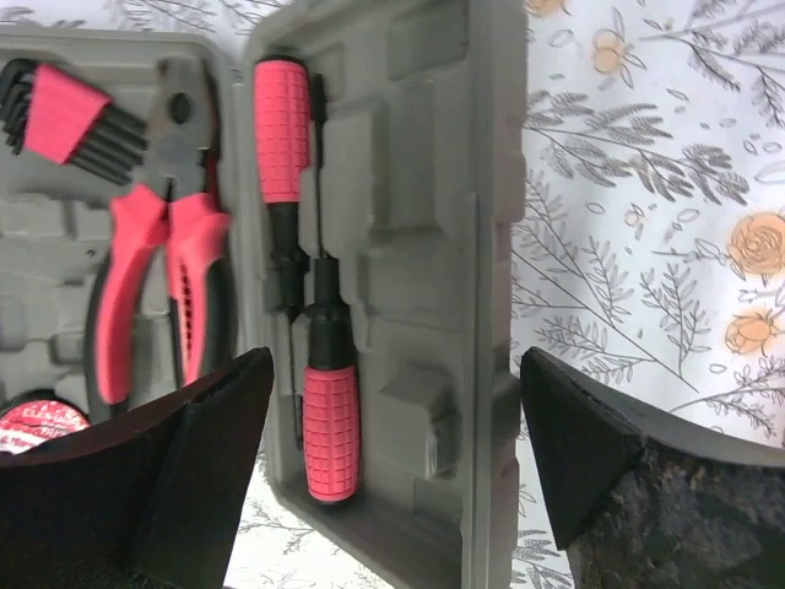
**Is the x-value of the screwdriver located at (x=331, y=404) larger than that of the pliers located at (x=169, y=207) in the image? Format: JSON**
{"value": "yes"}

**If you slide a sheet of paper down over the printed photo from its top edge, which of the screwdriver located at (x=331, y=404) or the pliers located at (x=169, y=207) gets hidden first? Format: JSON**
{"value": "the pliers"}

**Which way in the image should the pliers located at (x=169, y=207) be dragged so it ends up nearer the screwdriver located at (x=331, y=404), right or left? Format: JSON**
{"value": "right"}

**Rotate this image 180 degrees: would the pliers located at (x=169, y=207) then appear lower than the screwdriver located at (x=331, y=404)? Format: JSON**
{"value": "yes"}

